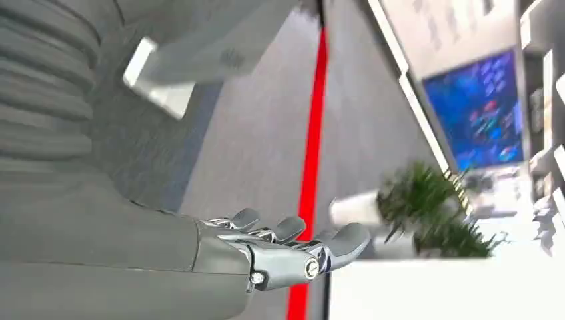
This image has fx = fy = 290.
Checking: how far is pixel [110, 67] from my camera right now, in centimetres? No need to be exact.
133 cm.
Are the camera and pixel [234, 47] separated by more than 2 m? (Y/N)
N.
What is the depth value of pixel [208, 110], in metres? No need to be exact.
1.77 m.
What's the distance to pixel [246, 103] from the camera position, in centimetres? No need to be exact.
209 cm.
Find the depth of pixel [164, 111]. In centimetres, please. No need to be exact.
152 cm.
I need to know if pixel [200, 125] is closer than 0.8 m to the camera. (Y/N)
N.
